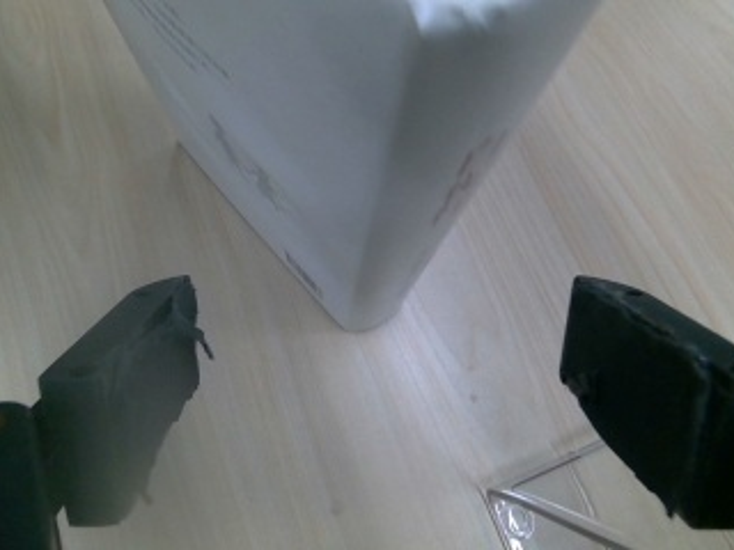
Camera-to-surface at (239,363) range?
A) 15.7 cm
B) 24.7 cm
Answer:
B
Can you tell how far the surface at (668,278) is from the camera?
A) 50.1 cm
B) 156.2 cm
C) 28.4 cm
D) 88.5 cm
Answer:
C
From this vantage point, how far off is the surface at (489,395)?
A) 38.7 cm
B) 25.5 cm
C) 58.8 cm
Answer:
B
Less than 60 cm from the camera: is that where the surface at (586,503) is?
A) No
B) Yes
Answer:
B
